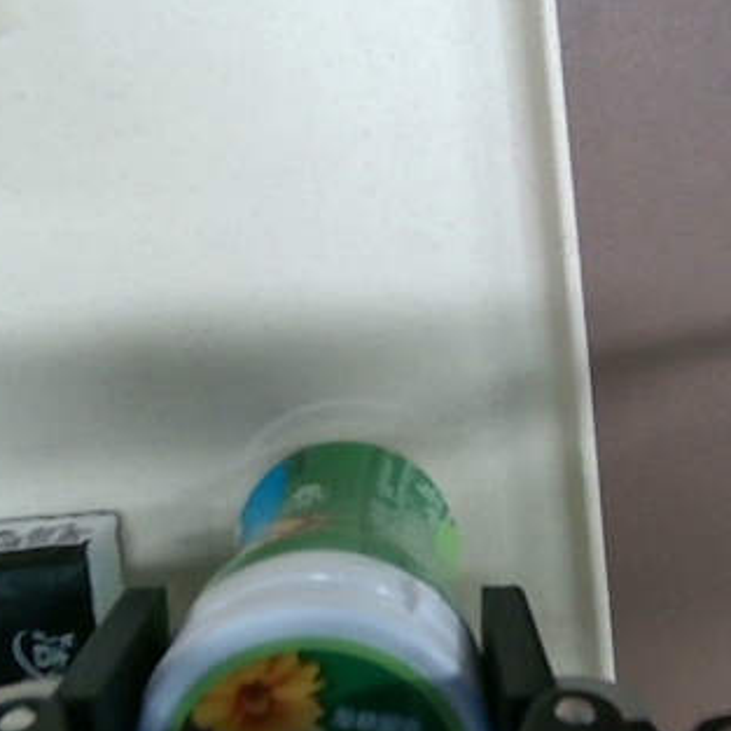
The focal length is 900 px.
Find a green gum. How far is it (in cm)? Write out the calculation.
Position in the image: (316, 722)
Edge pixels: (166, 656), (475, 656)
Size in pixels = 475 - 166 = 309 px
Real size ≈ 4.6 cm
Distance = focal length × real size / size in pixels = 900 × 4.6 / 309 = 13.4 cm
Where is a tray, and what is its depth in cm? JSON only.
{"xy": [213, 192], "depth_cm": 20.2}
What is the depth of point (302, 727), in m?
0.131
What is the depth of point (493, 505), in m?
0.213
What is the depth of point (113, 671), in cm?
11.9
